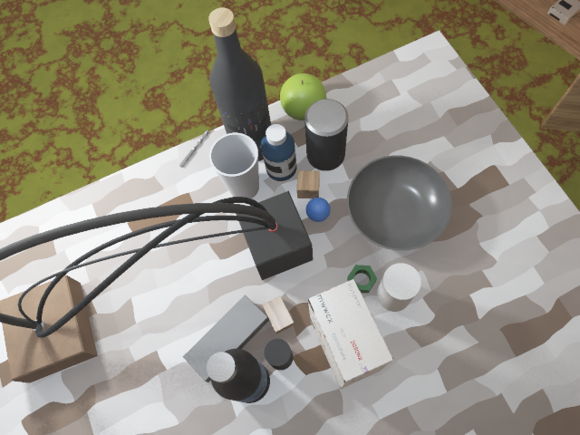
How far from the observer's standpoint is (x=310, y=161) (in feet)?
2.797

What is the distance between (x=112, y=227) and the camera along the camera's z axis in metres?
0.843

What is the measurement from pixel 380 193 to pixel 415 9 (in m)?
1.204

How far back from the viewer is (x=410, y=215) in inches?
32.15

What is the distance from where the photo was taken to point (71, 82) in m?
1.742

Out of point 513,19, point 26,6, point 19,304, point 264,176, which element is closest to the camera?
point 19,304

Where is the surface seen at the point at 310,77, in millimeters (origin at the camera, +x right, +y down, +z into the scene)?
(34, -236, 848)

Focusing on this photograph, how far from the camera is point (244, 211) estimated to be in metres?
0.617

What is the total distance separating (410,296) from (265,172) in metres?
0.329

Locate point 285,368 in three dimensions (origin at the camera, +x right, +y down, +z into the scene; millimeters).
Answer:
(-6, 220, 735)

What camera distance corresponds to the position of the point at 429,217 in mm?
808

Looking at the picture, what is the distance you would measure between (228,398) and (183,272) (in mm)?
263

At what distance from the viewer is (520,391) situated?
71.3 centimetres

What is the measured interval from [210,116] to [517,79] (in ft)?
3.309

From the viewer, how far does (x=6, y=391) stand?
0.754 meters

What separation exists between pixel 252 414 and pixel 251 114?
43.5 cm

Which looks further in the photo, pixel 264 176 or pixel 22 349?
pixel 264 176

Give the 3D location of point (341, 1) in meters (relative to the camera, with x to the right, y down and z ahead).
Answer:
(0.184, -0.775, 1.807)

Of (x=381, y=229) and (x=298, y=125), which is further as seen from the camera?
(x=298, y=125)

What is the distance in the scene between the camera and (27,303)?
749 mm

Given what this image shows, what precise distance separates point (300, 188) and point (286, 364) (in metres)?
0.275

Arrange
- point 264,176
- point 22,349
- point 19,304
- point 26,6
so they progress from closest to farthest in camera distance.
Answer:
point 19,304 < point 22,349 < point 264,176 < point 26,6
